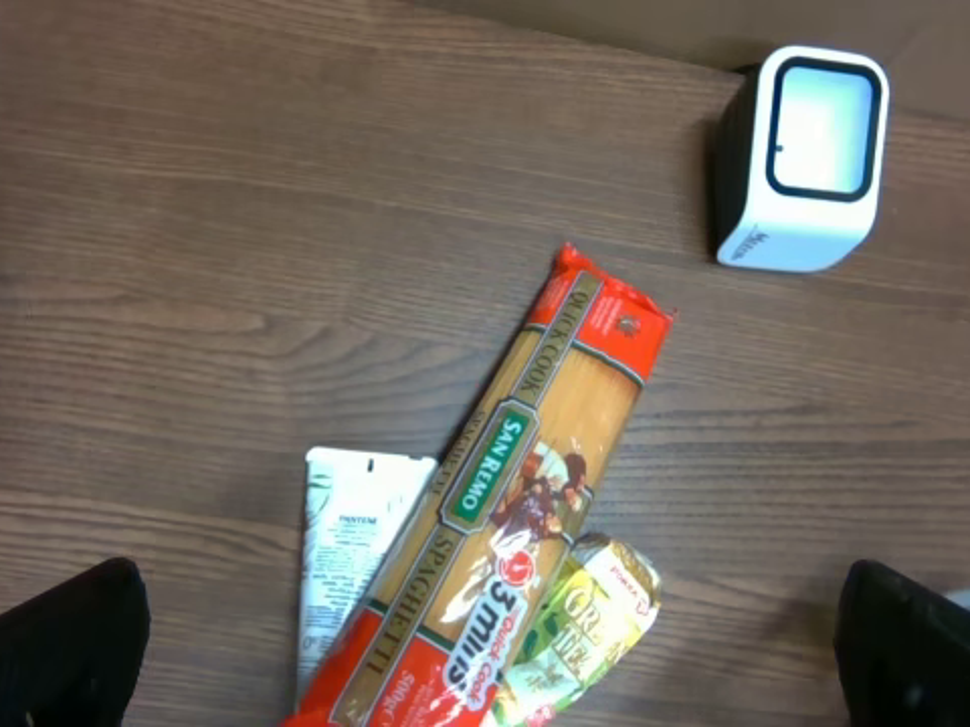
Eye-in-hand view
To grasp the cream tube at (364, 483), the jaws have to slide left.
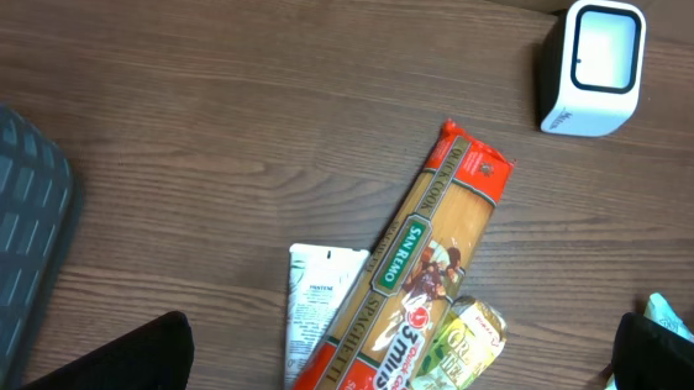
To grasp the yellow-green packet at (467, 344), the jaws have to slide right.
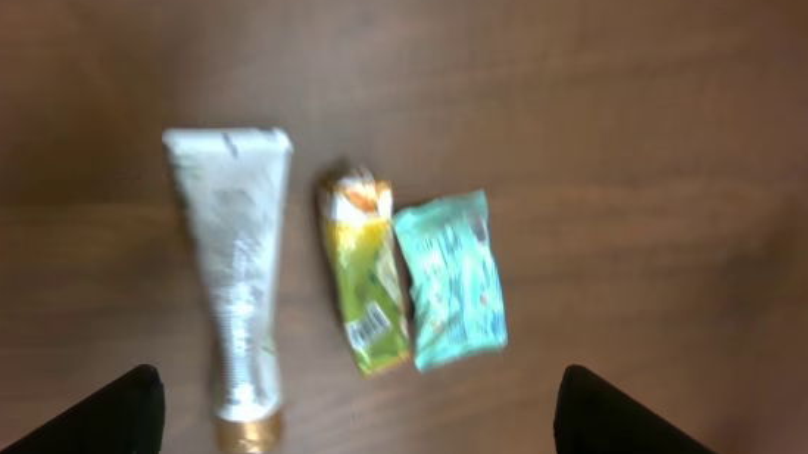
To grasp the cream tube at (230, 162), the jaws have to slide left.
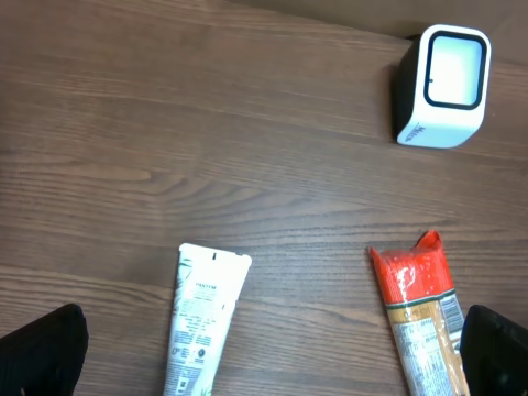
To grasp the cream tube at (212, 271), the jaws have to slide left.
